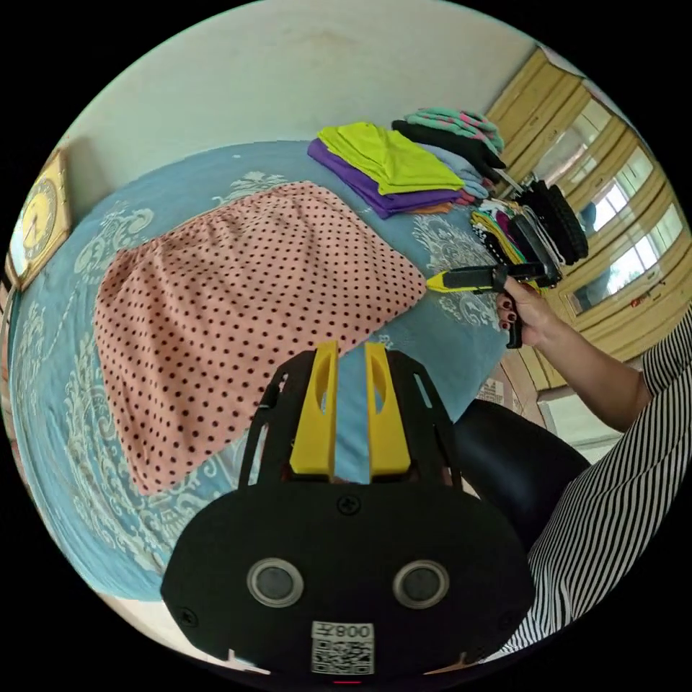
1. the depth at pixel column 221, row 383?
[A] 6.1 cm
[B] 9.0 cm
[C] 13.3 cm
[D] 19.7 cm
[D] 19.7 cm
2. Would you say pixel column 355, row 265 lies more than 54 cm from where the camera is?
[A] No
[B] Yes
[A] No
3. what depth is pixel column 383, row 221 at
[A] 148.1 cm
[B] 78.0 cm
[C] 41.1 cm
[C] 41.1 cm
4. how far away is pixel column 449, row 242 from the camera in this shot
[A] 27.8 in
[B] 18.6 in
[B] 18.6 in
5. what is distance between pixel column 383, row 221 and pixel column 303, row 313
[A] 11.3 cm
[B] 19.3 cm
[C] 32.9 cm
[C] 32.9 cm
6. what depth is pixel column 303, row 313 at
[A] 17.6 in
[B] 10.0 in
[B] 10.0 in
